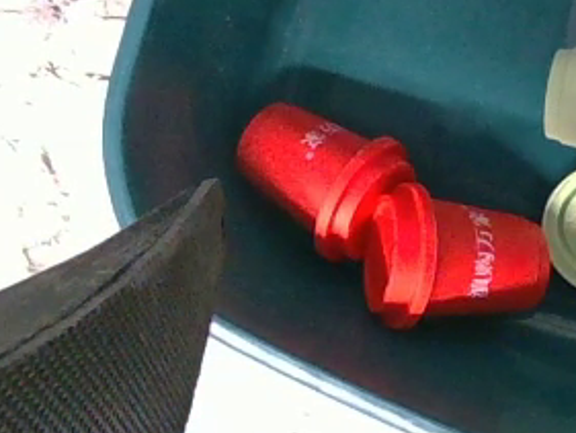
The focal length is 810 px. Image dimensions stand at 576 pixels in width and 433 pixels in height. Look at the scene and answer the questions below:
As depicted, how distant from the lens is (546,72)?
0.214 m

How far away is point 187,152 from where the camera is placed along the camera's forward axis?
0.712 ft

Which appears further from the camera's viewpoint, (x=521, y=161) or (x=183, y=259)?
(x=521, y=161)

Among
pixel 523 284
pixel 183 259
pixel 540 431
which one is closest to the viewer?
pixel 183 259

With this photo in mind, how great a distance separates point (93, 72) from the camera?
273 millimetres

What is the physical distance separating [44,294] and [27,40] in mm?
202

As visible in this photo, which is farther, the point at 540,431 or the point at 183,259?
the point at 540,431

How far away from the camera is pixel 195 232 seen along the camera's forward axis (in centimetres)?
13.3

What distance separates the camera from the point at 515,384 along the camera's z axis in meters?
0.197

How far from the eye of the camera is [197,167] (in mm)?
221

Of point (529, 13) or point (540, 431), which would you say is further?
point (529, 13)

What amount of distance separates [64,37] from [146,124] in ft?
0.299

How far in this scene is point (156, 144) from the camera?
20.6 centimetres

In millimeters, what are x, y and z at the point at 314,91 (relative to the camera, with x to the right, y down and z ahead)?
(8, -37, 240)

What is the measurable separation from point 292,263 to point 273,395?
0.058m

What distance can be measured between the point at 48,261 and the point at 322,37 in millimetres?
123

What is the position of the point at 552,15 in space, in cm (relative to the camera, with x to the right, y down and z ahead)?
(7.3, -5.5, 21.1)

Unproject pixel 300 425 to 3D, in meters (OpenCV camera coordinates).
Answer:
(0.005, 0.064, 0.262)

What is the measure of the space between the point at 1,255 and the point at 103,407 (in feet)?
0.694

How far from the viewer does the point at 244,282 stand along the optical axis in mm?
207

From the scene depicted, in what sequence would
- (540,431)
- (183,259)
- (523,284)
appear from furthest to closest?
(523,284) > (540,431) > (183,259)

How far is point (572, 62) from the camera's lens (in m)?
0.189

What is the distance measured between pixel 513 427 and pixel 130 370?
103 mm
